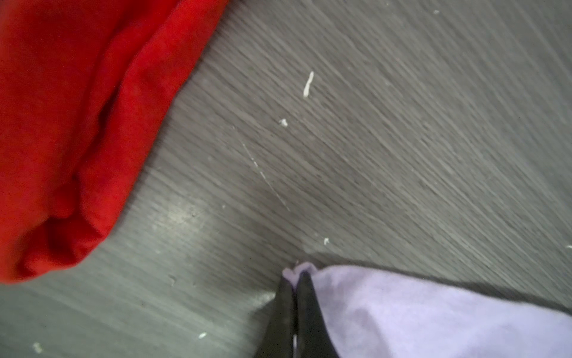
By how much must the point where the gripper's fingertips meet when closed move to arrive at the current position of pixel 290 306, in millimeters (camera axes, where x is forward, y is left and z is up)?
(-23, 0, 6)

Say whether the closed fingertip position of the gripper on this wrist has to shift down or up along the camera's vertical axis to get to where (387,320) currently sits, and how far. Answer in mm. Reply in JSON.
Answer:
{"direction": "down", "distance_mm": 23}

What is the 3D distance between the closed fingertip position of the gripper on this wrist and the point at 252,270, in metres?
0.020

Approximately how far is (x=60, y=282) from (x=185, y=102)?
88mm

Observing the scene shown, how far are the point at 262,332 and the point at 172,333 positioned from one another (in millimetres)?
42

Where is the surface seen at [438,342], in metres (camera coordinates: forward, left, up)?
(0.112, -0.082, -0.090)

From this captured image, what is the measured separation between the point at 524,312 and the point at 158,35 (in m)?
0.222

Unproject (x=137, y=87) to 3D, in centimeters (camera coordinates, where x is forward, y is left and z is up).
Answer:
(6.7, 5.2, 2.6)

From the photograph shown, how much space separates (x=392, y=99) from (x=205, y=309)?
126 millimetres

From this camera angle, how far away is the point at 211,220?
8.8 cm

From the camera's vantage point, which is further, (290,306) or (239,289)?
(239,289)

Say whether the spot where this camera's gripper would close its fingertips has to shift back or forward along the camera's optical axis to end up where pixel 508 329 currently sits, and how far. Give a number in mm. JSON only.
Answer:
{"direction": "forward", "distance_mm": 24}

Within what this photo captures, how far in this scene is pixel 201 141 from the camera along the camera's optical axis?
8.2cm

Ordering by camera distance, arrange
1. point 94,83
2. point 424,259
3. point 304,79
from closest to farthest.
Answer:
1. point 94,83
2. point 304,79
3. point 424,259

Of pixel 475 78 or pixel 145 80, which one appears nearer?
pixel 145 80

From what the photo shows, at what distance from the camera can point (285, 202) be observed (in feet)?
0.300

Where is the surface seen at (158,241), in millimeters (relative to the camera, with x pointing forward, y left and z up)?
(86, 59, -28)

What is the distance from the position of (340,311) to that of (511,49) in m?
0.145

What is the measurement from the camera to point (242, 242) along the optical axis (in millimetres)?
92

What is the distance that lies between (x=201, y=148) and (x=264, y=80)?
3.7cm

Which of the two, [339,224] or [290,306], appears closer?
[290,306]

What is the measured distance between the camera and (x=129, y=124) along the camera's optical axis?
2.75 inches

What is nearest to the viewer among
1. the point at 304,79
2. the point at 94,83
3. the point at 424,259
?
the point at 94,83

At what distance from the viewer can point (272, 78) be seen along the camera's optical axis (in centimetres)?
8.2

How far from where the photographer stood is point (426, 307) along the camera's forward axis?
0.108 meters

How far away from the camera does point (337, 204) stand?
9.5 cm

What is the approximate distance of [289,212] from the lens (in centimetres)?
9.2
